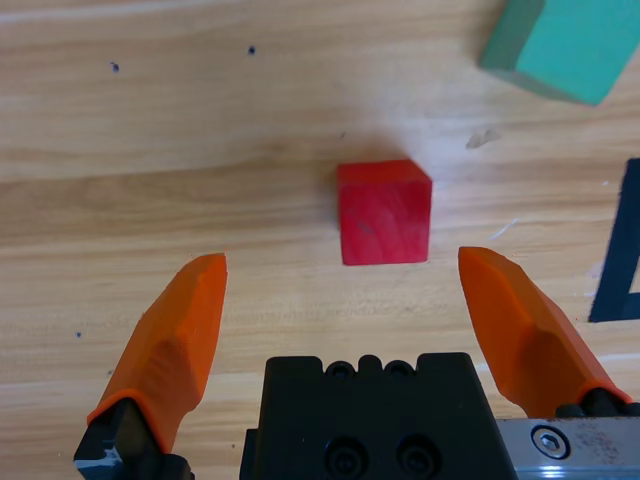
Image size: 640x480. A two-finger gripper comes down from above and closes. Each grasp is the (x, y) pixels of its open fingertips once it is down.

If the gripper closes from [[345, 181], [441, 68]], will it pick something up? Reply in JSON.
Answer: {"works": false, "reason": "finger_hits_object"}

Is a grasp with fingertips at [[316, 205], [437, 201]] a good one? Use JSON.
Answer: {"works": true}

